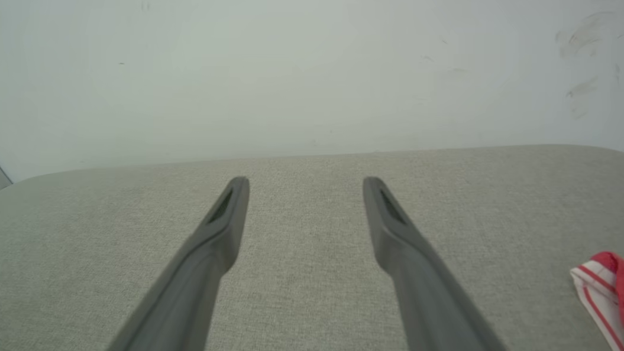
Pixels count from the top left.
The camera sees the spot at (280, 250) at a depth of 284 millimetres.
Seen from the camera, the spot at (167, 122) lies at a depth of 642 millimetres.
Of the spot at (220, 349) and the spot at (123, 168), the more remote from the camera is the spot at (123, 168).
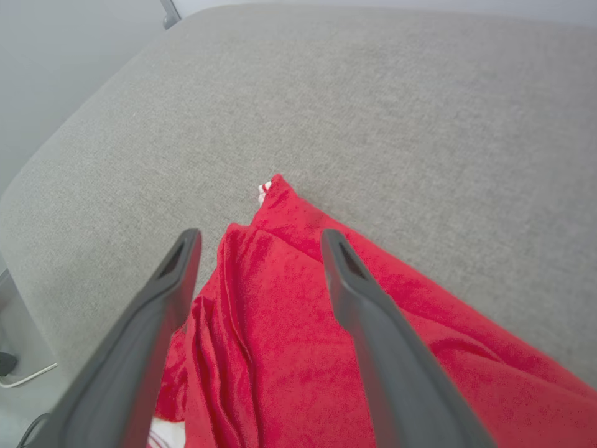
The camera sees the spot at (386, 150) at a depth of 232 millimetres.
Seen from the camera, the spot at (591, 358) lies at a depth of 147 millimetres.
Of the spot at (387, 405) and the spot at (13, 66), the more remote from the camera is the spot at (13, 66).
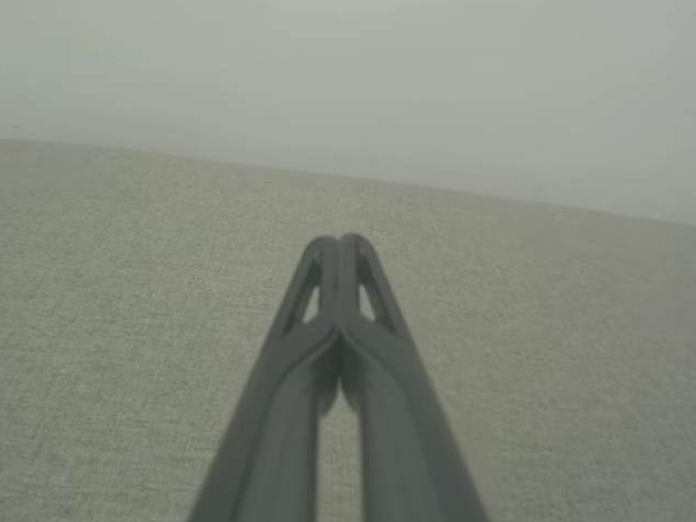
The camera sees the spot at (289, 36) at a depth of 569 millimetres.
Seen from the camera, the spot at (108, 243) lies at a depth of 335 millimetres.
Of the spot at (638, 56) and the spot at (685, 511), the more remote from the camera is the spot at (638, 56).
